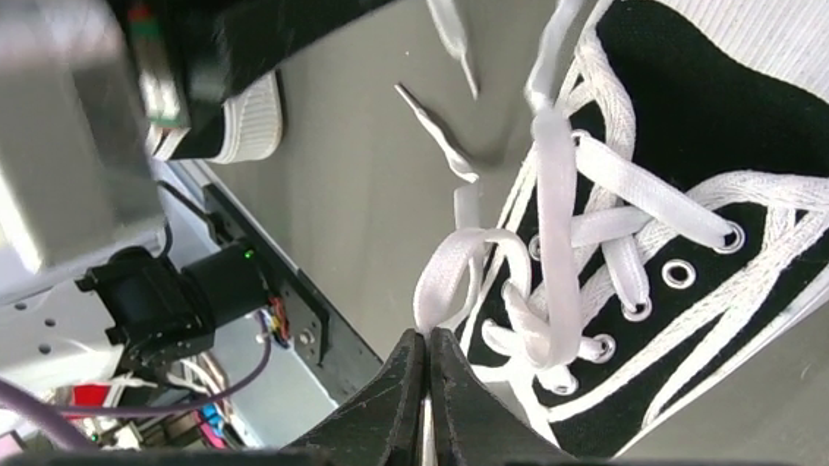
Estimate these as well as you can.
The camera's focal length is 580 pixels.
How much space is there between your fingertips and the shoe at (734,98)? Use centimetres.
About 9.4 centimetres straight-line.
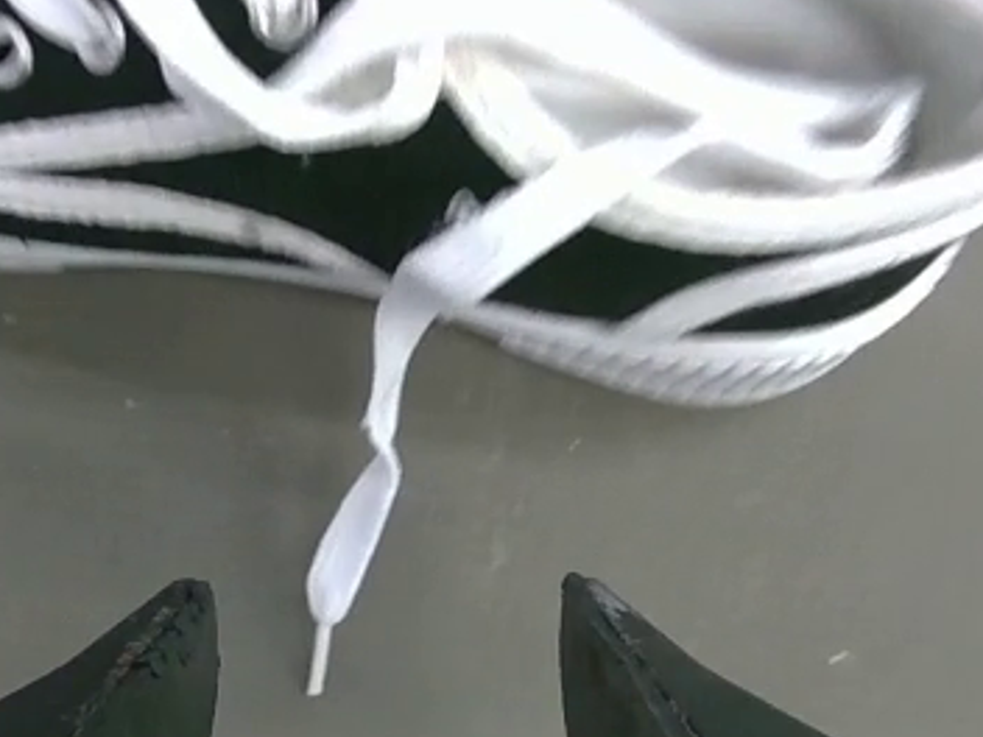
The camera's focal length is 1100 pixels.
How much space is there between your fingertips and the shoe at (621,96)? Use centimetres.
About 7.3 centimetres straight-line.
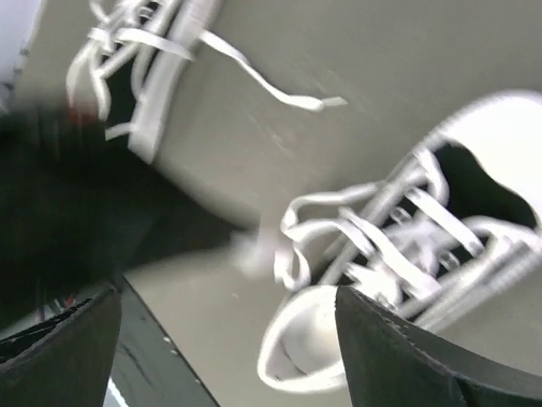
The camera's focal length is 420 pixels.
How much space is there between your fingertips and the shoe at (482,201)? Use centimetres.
About 17.8 centimetres straight-line.
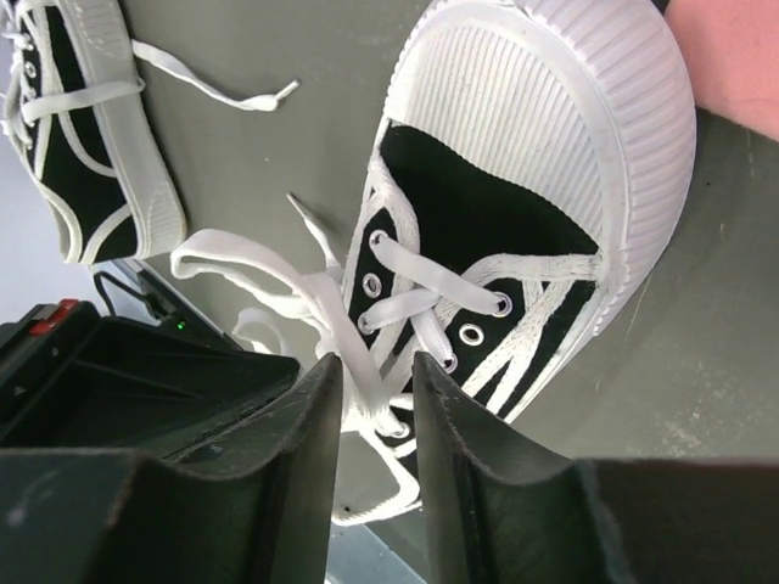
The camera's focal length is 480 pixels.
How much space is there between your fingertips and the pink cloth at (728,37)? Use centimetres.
About 12.0 centimetres straight-line.
